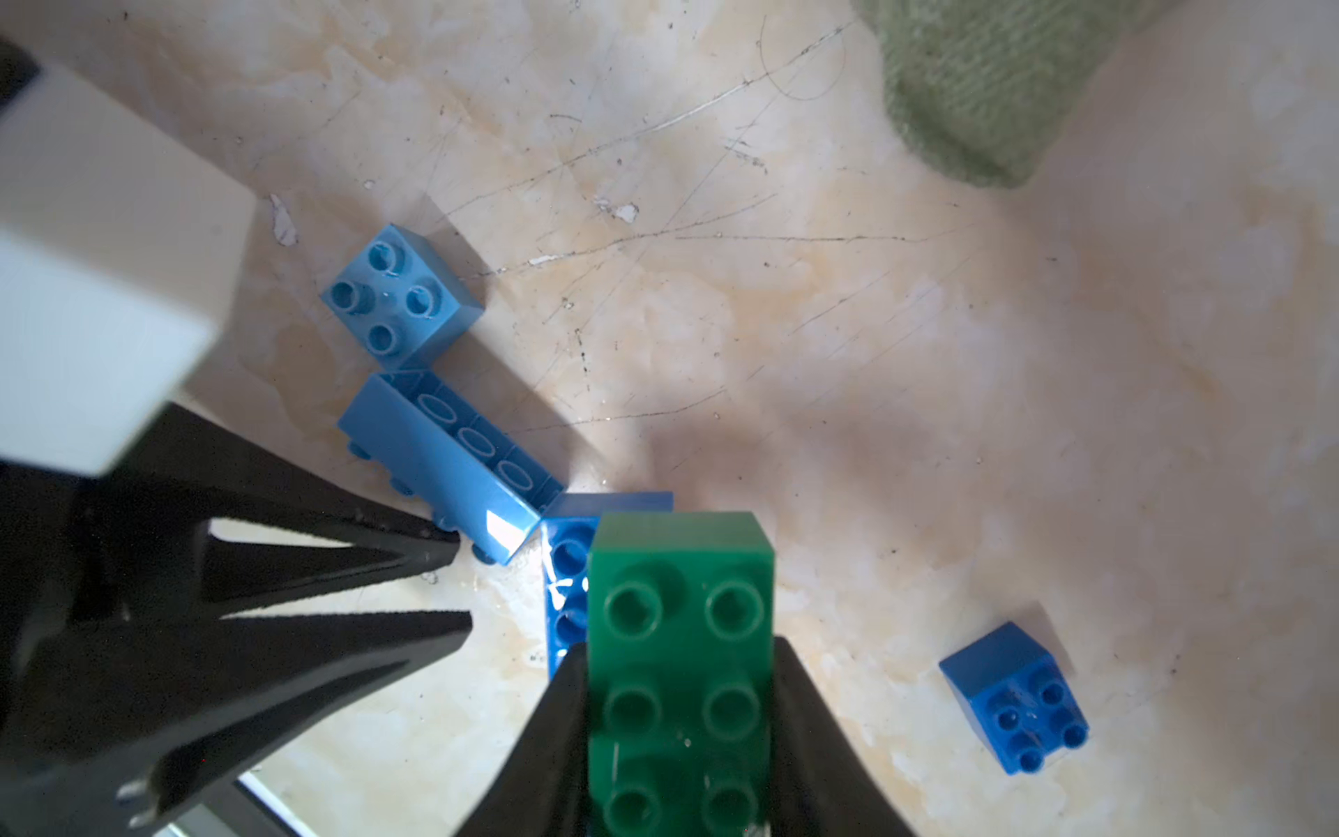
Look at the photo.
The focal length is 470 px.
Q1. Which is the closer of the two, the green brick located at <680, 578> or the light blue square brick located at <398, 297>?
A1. green brick

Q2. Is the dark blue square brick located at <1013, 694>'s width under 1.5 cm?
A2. No.

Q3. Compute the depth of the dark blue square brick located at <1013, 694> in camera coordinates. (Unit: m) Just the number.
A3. 0.160

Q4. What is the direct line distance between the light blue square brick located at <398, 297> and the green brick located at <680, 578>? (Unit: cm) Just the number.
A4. 12.6

